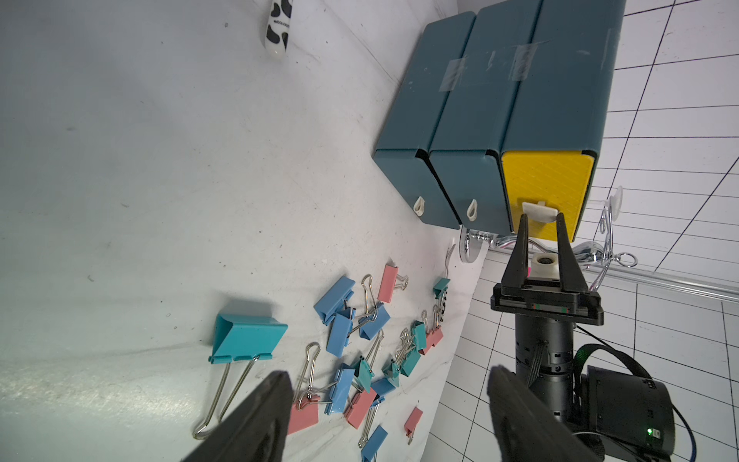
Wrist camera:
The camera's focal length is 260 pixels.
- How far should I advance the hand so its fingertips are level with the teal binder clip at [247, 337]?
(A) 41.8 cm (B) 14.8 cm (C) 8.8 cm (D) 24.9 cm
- (C) 8.8 cm
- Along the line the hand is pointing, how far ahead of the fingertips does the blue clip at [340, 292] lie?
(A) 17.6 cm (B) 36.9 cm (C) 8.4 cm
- (A) 17.6 cm
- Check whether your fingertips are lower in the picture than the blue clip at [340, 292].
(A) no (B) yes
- (B) yes
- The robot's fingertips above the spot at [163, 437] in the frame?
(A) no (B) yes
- (B) yes
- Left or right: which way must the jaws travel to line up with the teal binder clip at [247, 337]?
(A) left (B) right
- (A) left
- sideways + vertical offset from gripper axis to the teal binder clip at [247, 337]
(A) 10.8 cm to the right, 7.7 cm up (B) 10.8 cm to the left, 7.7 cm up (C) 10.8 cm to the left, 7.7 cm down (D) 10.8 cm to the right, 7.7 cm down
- (C) 10.8 cm to the left, 7.7 cm down
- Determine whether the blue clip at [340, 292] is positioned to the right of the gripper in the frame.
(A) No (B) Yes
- (A) No
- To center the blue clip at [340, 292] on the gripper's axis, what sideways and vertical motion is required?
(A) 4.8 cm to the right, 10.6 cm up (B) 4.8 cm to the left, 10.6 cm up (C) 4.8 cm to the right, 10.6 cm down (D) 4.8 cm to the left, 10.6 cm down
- (D) 4.8 cm to the left, 10.6 cm down
